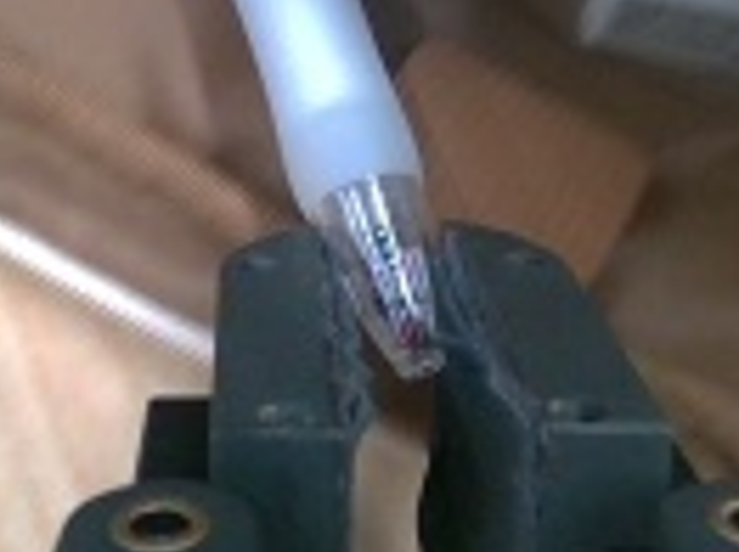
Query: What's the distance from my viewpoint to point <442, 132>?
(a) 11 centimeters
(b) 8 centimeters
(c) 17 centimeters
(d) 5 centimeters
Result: a
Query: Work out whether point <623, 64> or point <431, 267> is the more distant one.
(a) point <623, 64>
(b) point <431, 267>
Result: a
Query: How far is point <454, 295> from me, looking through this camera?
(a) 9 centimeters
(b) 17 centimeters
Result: a
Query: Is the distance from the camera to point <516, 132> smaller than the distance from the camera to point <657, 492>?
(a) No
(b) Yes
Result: a
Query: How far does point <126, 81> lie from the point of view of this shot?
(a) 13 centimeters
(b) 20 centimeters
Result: a
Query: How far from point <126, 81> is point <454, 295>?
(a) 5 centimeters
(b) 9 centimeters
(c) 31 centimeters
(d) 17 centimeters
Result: a
